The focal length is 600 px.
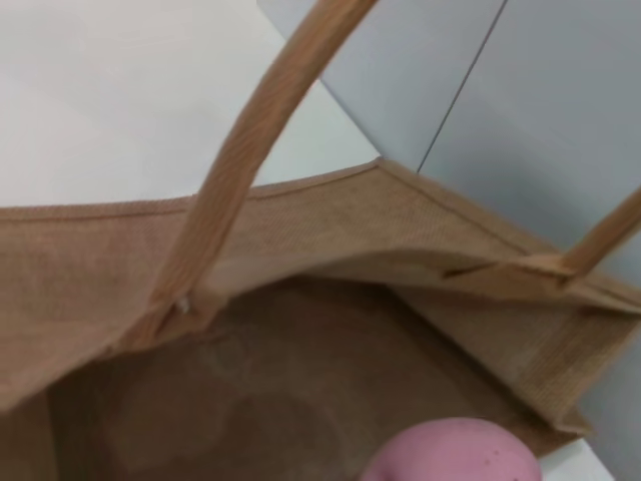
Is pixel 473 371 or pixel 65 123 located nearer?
pixel 473 371

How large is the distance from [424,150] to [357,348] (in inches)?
8.62

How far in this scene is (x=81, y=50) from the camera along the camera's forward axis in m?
0.540

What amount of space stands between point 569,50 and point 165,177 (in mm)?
292

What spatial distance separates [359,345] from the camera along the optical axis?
0.381m

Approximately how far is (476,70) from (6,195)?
34.3cm

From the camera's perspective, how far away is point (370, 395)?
35.7cm

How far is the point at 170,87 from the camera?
538 millimetres

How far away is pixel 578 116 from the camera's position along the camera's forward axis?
1.316 feet

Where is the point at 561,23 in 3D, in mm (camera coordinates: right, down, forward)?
(153, -143, 402)

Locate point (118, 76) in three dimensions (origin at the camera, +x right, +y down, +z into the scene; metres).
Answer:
(-0.180, -0.142, 0.527)

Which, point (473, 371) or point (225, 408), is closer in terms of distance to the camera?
point (225, 408)

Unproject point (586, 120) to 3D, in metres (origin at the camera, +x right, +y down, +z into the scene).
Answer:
(0.168, -0.079, 0.397)

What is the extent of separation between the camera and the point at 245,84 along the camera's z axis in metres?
0.578

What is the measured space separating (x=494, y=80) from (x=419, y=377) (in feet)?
0.754

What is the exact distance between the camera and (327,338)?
1.243 ft

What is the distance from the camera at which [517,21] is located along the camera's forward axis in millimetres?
431

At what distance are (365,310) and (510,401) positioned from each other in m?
0.105

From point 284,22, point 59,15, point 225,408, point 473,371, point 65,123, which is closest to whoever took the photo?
point 225,408

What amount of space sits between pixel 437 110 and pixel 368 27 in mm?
118

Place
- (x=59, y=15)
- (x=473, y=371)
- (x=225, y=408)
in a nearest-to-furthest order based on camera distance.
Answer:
(x=225, y=408)
(x=473, y=371)
(x=59, y=15)

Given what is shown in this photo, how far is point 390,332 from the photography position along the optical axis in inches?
15.53

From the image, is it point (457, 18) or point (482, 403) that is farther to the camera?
point (457, 18)
